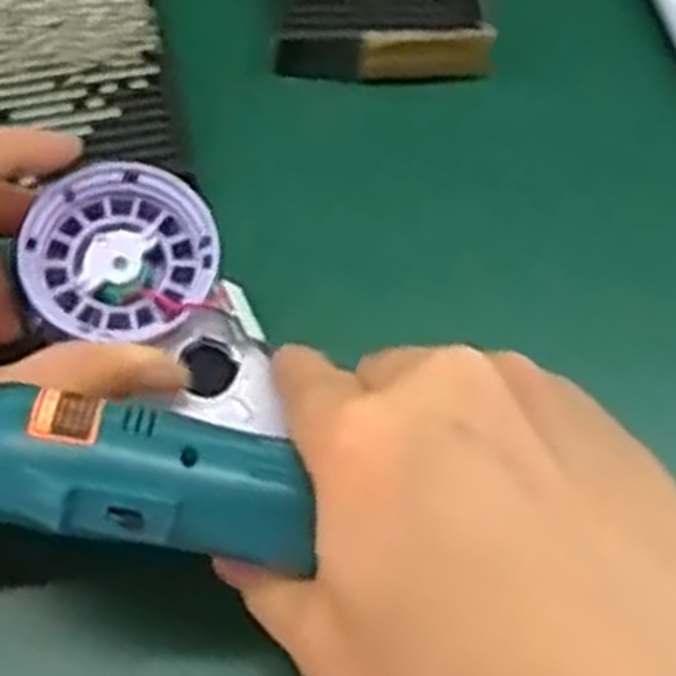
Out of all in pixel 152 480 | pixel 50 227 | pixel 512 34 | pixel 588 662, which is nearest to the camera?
pixel 588 662

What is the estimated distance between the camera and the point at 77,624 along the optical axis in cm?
40.7

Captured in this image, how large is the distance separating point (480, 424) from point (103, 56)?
25.0 centimetres

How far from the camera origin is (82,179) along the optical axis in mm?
373

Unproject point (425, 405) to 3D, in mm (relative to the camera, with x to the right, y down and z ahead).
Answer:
(20, 15, 276)

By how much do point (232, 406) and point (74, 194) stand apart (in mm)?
87

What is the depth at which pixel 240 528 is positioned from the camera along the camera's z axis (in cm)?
30.8

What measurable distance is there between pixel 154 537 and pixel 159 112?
0.653 feet

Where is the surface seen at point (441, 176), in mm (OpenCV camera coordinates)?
(52, -81, 574)

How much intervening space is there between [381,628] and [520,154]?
0.344 metres

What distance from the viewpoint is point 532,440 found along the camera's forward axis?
27.8 centimetres

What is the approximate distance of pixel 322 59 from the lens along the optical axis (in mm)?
462

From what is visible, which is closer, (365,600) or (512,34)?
(365,600)

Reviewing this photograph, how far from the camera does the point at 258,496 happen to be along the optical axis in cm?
30.8

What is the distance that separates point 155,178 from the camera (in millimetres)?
377

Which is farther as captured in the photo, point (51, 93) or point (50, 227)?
point (51, 93)

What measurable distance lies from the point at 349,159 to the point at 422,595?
0.326 meters

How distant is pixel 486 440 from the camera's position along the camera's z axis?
275mm

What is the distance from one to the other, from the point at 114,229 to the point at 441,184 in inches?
9.32

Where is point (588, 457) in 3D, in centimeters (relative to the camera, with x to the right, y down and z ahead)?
(6.0, 2.8, 28.7)

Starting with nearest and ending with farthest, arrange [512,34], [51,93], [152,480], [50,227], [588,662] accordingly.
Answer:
[588,662]
[152,480]
[50,227]
[51,93]
[512,34]

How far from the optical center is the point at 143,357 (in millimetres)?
346
